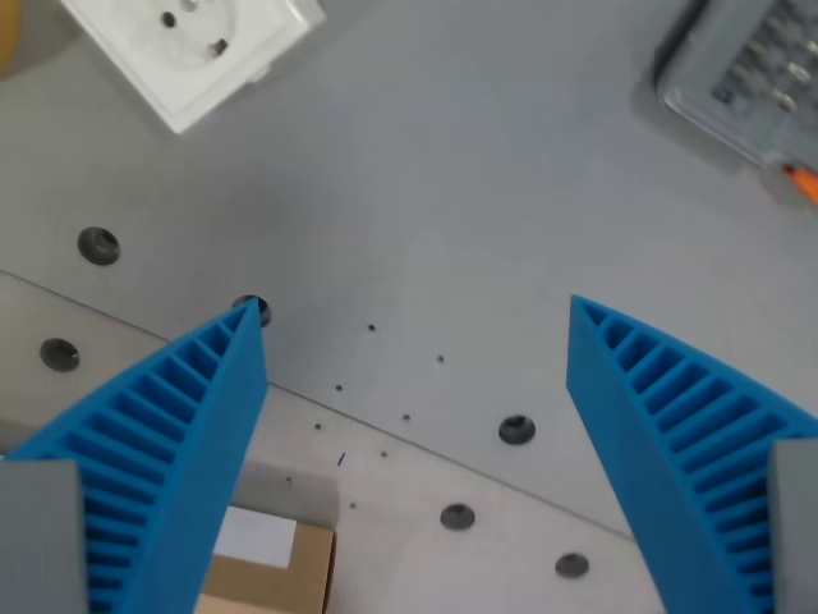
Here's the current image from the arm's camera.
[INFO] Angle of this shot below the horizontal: 65°
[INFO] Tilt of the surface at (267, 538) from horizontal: 90°
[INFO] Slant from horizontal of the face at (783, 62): 8°
